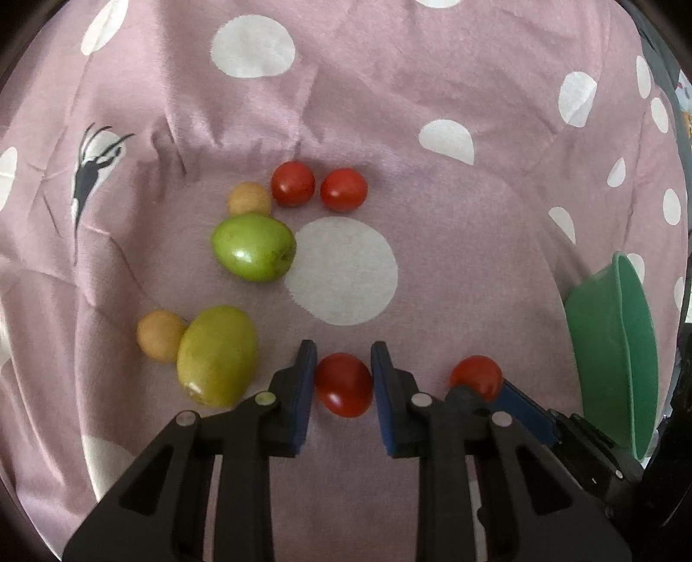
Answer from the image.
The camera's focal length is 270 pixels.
I'd like the distance from the camera to the smaller red tomato located at column 344, row 384. (Unit: millimeters)
about 105 millimetres
Need depth of the surface at column 341, row 135 from the camera. (Unit: millimeters)
about 152 millimetres
What's the front-to-back distance from the surface at column 355, row 368 to the surface at column 348, row 151, relative to the camera (millimeters)?
about 46 millimetres
Next: the surface at column 286, row 265 or the surface at column 399, row 200, which is closer to the camera?
the surface at column 286, row 265
